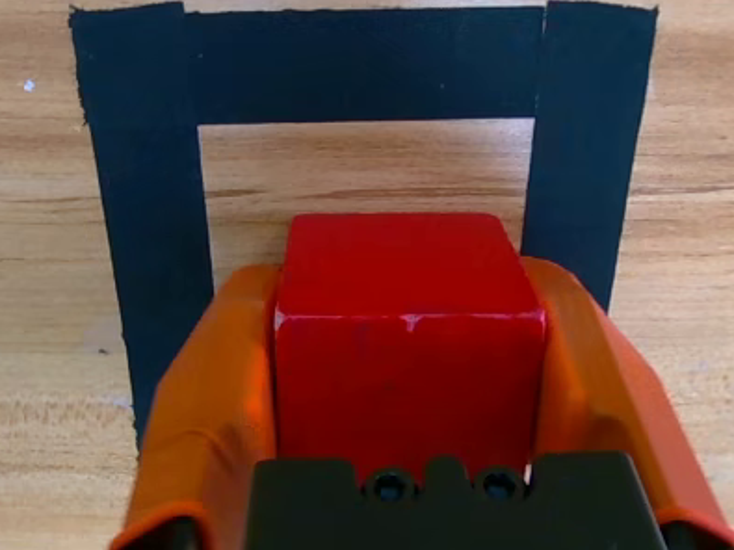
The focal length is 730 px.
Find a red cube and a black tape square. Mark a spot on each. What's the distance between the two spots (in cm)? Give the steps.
Red cube: pixel (406, 335), depth ~ 11.0 cm
Black tape square: pixel (361, 65), depth ~ 13.0 cm
Gap across the image ~ 4.6 cm
Depth gap = 13.0 - 11.0 = 2.0 cm
Total distance = sqrt(gap across the image**2 + depth gap**2) = sqrt(4.6**2 + 2.0**2) = 5.0 cm
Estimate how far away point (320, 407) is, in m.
0.116
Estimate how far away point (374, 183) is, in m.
0.140
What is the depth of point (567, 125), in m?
0.136
